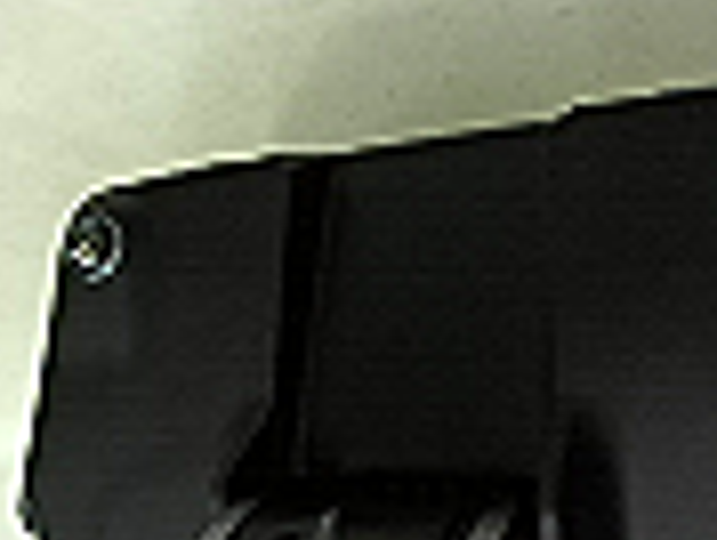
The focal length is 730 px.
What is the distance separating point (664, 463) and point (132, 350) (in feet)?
1.26

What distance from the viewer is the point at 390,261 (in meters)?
0.52

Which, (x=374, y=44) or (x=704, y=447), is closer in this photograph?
(x=704, y=447)

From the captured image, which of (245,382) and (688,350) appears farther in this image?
(245,382)

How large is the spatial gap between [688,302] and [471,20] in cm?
50.0

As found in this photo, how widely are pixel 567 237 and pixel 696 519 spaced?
164mm

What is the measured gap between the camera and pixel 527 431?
1.413 ft

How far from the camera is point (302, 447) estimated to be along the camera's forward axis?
0.50 metres

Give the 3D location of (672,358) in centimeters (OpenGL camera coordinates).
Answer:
(17.0, -4.8, -37.9)

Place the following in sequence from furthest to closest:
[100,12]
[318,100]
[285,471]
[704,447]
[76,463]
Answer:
[100,12] → [318,100] → [76,463] → [285,471] → [704,447]

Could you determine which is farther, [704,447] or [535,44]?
[535,44]

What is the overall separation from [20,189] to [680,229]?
37.62 inches

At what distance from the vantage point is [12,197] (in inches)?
42.88

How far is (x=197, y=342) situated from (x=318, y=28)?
0.48 m

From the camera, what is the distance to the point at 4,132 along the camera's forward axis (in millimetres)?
1114

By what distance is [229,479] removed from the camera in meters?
0.49

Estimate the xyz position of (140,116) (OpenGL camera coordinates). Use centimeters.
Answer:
(-28.1, 20.2, -98.7)

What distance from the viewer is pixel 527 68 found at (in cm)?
74.6

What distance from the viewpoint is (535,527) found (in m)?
0.36

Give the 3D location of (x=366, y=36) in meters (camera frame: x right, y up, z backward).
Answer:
(0.010, 0.272, -0.839)

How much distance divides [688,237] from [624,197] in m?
0.04

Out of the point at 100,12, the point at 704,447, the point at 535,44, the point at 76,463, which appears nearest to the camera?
the point at 704,447

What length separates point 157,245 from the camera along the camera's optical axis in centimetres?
57.7
